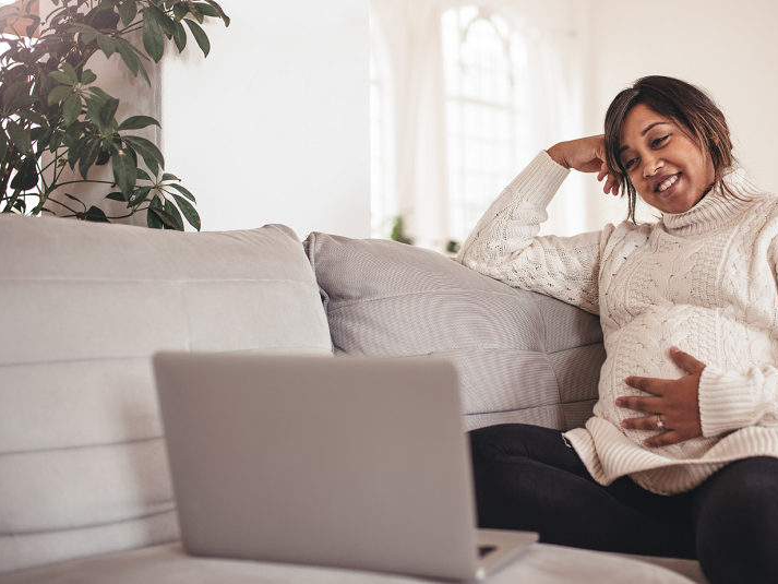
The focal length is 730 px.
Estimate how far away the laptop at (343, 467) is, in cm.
64.8
